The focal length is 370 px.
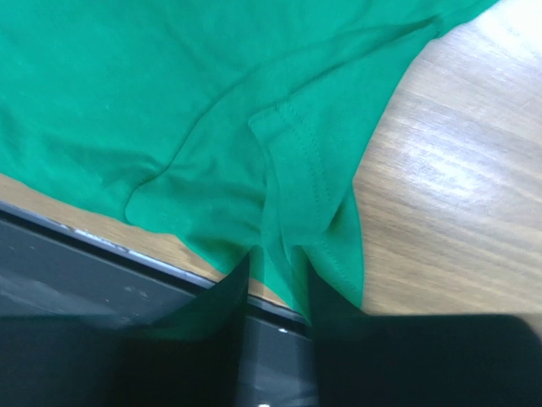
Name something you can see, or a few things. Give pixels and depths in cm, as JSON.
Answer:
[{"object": "tabletop", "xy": [521, 51], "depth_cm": 14.7}]

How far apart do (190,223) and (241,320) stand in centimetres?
12.4

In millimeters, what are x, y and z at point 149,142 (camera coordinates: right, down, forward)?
(-62, -31, 192)

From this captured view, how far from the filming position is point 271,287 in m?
0.225

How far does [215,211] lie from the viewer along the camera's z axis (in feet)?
0.639

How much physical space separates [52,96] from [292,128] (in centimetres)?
12.4

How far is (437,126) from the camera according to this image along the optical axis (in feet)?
0.547

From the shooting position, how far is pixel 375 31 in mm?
149

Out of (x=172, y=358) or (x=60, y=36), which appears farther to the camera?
(x=60, y=36)

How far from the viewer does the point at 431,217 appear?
0.615 ft

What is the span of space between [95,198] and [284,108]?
11.6 centimetres

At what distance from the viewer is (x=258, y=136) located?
17.6 cm

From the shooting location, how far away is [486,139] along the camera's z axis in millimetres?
165

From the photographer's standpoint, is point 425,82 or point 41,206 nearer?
point 425,82

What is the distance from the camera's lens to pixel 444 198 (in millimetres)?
182

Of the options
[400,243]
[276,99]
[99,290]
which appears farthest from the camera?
[99,290]

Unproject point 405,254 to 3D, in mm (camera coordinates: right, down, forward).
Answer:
(75, 28, 200)

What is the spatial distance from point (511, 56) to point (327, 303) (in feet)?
0.451
